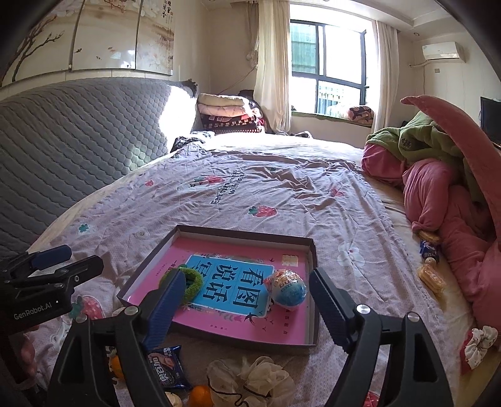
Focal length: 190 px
Planning a pinch grasp on the blue-and-white toy egg located at [286, 290]: how wide is it in metres? Round it. Format: JSON -> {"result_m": 0.05}
I'd like the distance from the camera to the shallow dark box located at [292, 324]. Measure in metres. Round it. Format: JSON -> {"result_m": 0.24}
Depth reading at the blue-and-white toy egg located at [286, 290] in metres? Round it. Format: JSON -> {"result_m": 0.24}
distance from camera to the cream scrunchie located at [254, 380] in metres? Round it. Format: JSON -> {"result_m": 0.14}
